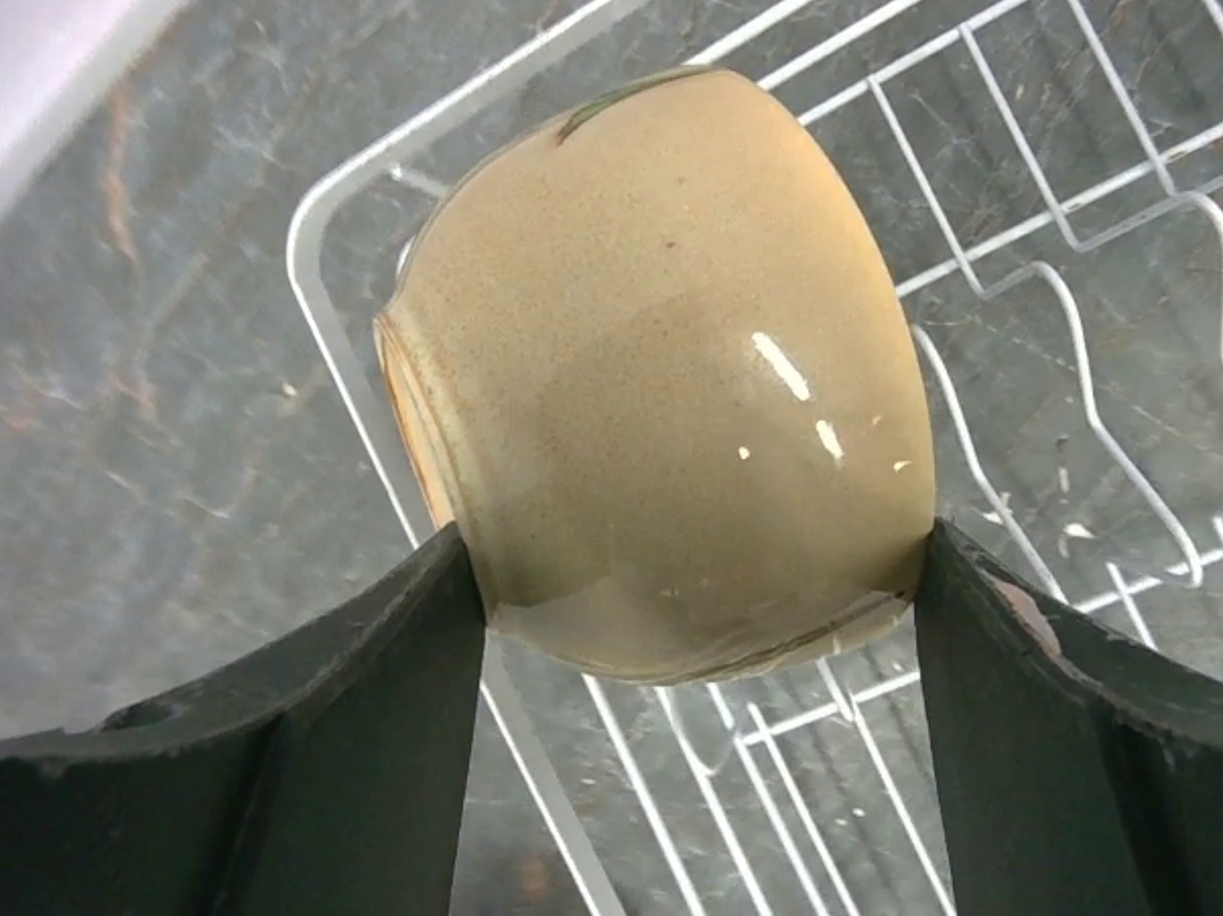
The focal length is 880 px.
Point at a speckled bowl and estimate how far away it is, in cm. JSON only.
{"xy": [651, 362], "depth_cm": 12.1}
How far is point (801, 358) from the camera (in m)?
0.122
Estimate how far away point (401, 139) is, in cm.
33.2
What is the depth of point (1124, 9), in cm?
26.7
